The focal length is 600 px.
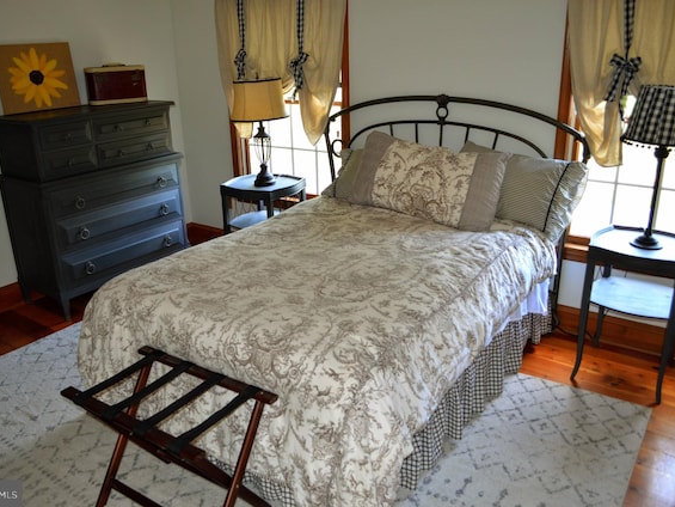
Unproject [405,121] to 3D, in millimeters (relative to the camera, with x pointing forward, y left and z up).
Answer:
(3533, -398, 772)

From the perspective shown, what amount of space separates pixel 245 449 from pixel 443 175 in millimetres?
1687

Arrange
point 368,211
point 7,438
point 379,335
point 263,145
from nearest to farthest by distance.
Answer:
point 379,335
point 7,438
point 368,211
point 263,145

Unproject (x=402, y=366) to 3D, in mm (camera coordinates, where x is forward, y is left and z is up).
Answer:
(1888, -201, -353)

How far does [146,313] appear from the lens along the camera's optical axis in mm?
2198

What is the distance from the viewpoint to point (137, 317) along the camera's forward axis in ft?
7.30

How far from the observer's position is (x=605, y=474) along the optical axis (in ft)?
7.50

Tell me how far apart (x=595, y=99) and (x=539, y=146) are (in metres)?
0.38

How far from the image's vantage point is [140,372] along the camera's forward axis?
2.20 meters

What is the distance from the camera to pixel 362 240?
9.02ft

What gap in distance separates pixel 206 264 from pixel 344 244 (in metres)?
0.63

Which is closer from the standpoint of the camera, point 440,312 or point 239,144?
point 440,312

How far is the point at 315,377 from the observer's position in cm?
179

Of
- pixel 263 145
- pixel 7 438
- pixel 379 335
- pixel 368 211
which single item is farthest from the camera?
pixel 263 145

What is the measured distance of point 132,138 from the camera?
12.4 feet

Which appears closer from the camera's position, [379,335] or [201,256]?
[379,335]

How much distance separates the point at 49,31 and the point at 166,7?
952mm

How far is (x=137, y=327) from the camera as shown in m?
2.23

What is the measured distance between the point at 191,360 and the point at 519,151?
2.13 meters

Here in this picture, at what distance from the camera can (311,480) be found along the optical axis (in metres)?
1.80

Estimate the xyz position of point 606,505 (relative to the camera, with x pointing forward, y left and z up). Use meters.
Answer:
(2.14, -0.95, -0.89)

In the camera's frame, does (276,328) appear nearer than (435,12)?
Yes

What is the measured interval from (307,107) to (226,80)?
0.71 m
